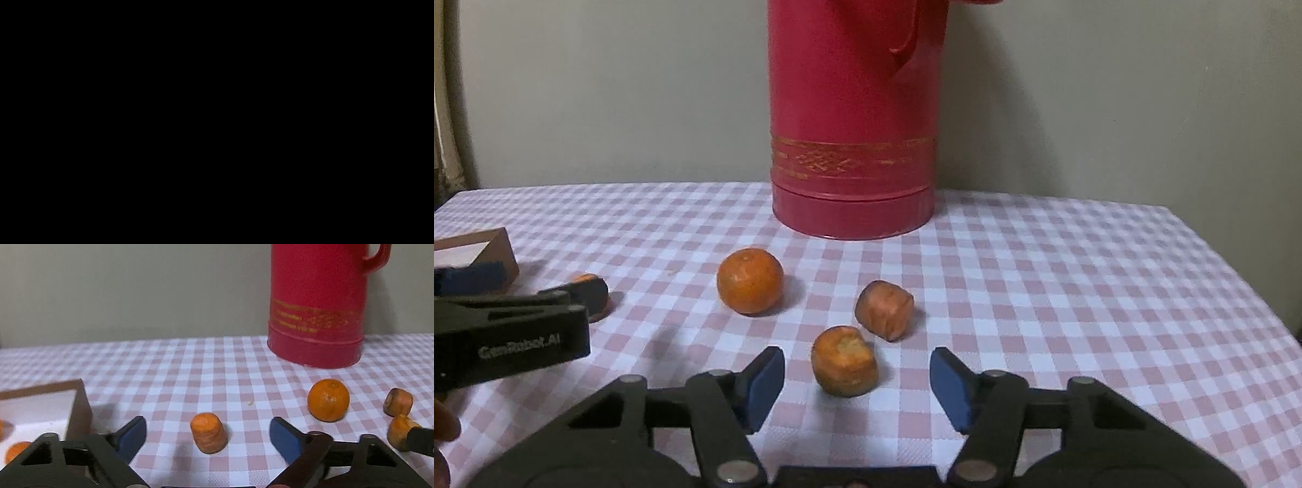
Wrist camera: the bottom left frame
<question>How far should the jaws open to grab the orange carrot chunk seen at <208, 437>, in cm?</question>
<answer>Somewhere near 2.8cm.</answer>
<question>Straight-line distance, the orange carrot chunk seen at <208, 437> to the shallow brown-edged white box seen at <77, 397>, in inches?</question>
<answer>I get 4.7in.</answer>
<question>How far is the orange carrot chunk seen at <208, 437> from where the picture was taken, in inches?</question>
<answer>Depth: 7.2in.</answer>
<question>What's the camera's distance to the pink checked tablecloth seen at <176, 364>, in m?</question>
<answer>Close to 0.334m.</answer>
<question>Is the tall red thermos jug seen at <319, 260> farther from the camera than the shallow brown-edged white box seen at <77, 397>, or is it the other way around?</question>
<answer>The tall red thermos jug is the more distant one.</answer>
